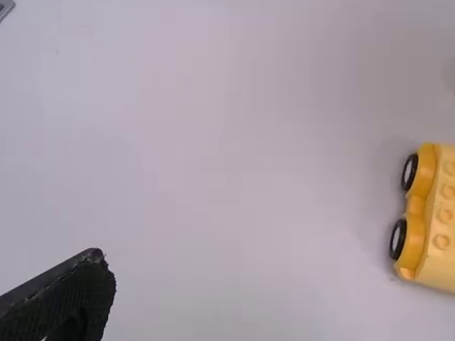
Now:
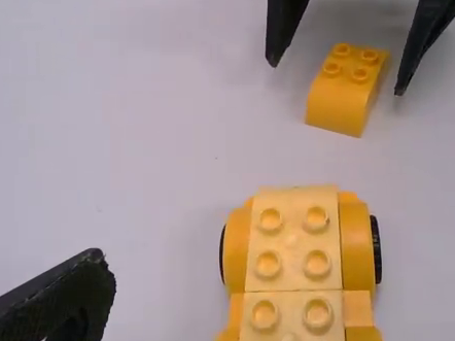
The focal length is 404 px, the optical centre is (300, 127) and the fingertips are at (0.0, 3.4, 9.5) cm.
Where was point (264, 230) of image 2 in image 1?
[448, 173]
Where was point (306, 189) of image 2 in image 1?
out of view
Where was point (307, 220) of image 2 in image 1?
out of view
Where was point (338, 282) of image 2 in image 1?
out of view
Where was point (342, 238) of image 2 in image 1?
out of view
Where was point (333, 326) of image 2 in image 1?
out of view
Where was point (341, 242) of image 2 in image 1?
out of view
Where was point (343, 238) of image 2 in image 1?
out of view
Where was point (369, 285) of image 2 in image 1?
out of view
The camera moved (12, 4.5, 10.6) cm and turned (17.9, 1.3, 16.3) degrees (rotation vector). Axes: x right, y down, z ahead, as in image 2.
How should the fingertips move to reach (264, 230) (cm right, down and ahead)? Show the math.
In image 1: (448, 173)
Lens distortion: small
With the camera's turn undone = (448, 173) rotated by (-17.9, -1.3, -16.3) degrees = (474, 260)
Parallax in x = 474 - 264 = 210 px
Pixels from centre = 474 - 300 = 174 px
Depth = (focal length * move right - pixels from centre * move ahead) / parallax = (404 * 12 - 174 * 10.6) / 210 = (4848 - 1844.4) / 210 = 3003.6 / 210 = 14.3 cm
Right of the camera = (x - centre x) * depth / focal length = (264 - 300) * 14.3 / 404 = -1.3 cm
Down from the camera = (y - centre y) * depth / focal length = (230 - 127) * 14.3 / 404 = 3.6 cm
From the fingertips = (right, down, depth) - fingertips = (-1.3, 3.6, 14.3) - (0.0, 3.4, 9.5) = (-1.3, 0.2, 4.8) cm
If I closed now, would that point be between the fingertips? no
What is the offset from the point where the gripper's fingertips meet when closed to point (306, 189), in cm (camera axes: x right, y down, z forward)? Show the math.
In image 1: out of view, so can't triangulate
Depth ≈ 15.7 cm
Right of the camera = (x - centre x) * depth / focal length = (306 - 300) * 15.7 / 404 = 0.2 cm
Down from the camera = (y - centre y) * depth / focal length = (189 - 127) * 15.7 / 404 = 2.4 cm
From the fingertips = (right, down, depth) - fingertips = (0.2, 2.4, 15.7) - (0.0, 3.4, 9.5) = (0.2, -1.0, 6.2) cm
If I closed now, would that point be between the fingertips? no
